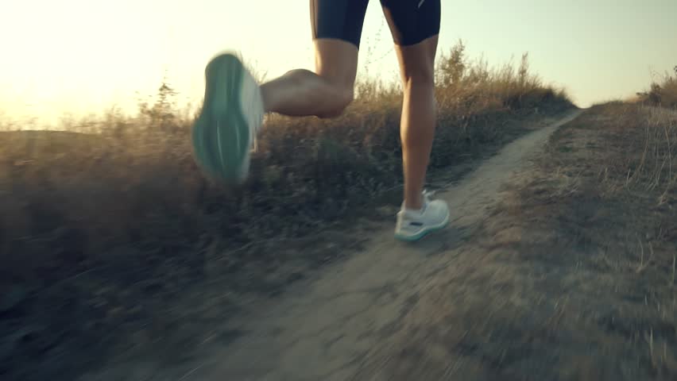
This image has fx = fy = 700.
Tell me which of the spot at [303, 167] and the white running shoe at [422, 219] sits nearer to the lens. The white running shoe at [422, 219].
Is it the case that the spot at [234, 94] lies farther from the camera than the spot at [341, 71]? Nope.
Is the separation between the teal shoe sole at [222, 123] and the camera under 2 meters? Yep.
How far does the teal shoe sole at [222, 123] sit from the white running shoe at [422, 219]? 0.78 meters.
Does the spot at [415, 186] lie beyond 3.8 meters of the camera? Nope.
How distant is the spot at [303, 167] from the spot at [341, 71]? 0.75 meters.
